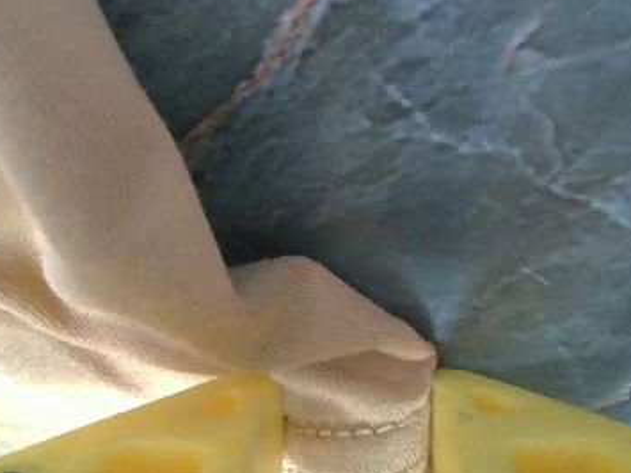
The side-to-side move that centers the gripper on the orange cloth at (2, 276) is 41 millimeters to the left.
